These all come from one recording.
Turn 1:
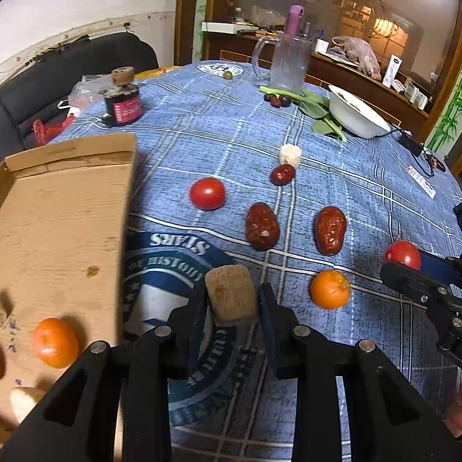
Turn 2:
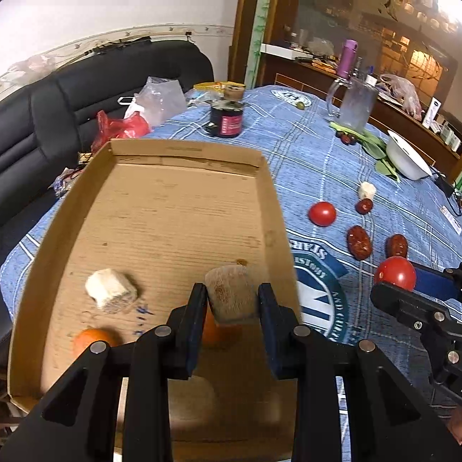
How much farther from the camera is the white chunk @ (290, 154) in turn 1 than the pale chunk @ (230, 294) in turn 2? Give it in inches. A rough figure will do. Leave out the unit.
5
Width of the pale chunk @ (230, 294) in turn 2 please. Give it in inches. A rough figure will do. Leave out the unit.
1
